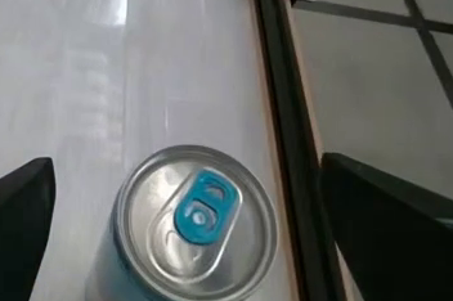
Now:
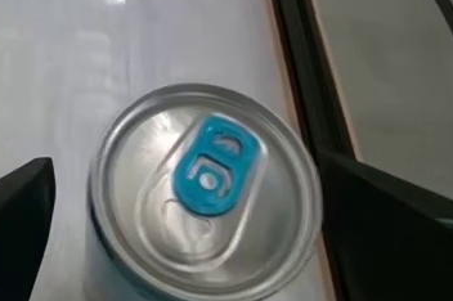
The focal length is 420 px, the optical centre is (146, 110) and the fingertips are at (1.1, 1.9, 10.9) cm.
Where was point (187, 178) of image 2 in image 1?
[184, 216]
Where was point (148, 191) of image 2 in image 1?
[156, 223]
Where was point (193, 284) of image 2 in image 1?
[185, 293]
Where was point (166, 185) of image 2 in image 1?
[169, 220]
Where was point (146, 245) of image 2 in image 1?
[153, 263]
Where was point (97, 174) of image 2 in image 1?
[120, 210]
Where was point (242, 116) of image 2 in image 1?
[226, 170]
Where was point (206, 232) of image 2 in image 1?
[196, 255]
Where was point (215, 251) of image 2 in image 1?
[202, 269]
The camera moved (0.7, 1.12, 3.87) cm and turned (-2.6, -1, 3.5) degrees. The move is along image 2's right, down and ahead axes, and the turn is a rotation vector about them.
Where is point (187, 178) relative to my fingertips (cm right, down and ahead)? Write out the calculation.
In image 1: (184, 216)
Lens distortion: small, but there's too little parallax to triangulate reliably
Estimated depth ≈ 9.8 cm
Right of the camera = (x - centre x) × depth / focal length = (187 - 146) × 9.8 / 420 = 1.0 cm
Down from the camera = (y - centre y) × depth / focal length = (178 - 110) × 9.8 / 420 = 1.6 cm
Offset = (right, down, depth) - fingertips = (1.0, 1.6, 9.8) - (1.1, 1.9, 10.9) = (-0.1, -0.3, -1.1) cm
Between the fingers? yes
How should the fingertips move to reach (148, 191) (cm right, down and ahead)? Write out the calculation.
In image 1: (156, 223)
Lens distortion: small
With the camera's turn undone = (156, 223) rotated by (2.6, 1, -3.5) degrees = (169, 202)
Parallax in x = 169 - 148 = 21 px
Pixels from centre = 169 - 146 = 23 px
Depth = (focal length × move right - pixels from centre × move ahead) / parallax = (420 × 0.7 - 23 × 3.87) / 21 = (294 - 89.01) / 21 = 204.99 / 21 = 9.8 cm
Right of the camera = (x - centre x) × depth / focal length = (148 - 146) × 9.8 / 420 = 0.0 cm
Down from the camera = (y - centre y) × depth / focal length = (191 - 110) × 9.8 / 420 = 1.9 cm
Offset = (right, down, depth) - fingertips = (0.0, 1.9, 9.8) - (1.1, 1.9, 10.9) = (-1.1, 0.0, -1.1) cm
Between the fingers? yes
